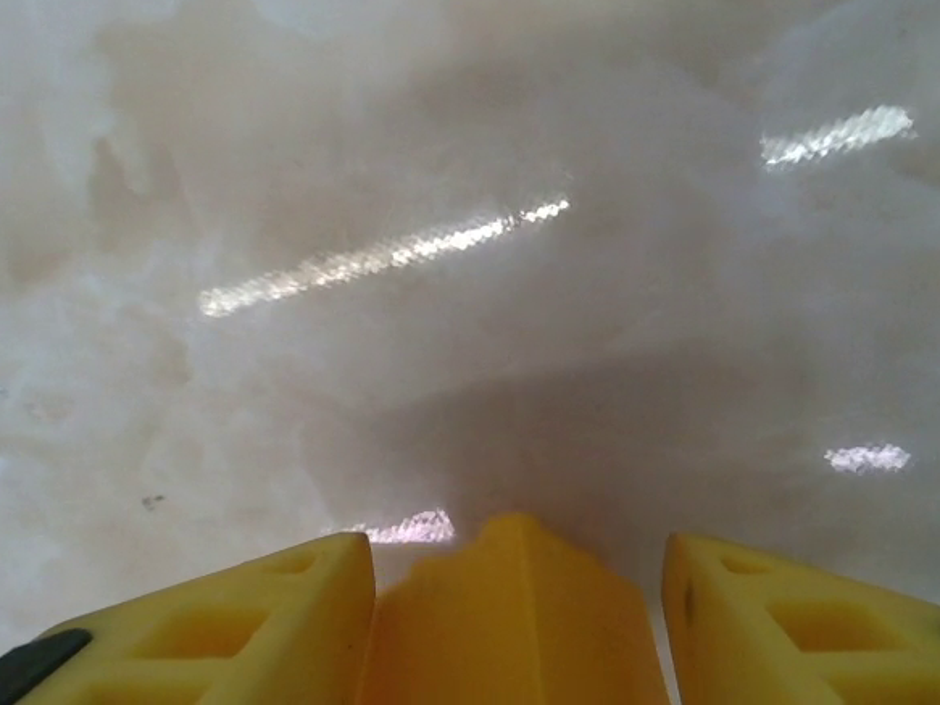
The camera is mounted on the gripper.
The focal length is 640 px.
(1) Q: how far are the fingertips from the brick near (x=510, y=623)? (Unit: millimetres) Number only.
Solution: 15
